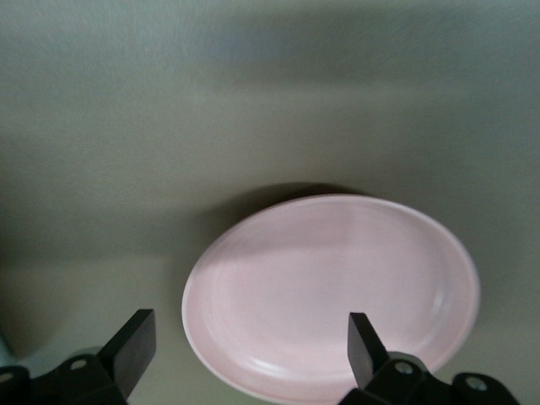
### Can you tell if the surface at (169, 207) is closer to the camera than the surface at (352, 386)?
yes

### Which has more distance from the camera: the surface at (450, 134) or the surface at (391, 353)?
the surface at (450, 134)

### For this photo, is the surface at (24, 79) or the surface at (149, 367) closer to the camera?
the surface at (24, 79)

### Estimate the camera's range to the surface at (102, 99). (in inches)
6.8 in

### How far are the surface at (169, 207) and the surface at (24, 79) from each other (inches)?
3.9 in

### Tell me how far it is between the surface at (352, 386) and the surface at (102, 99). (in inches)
11.1 in

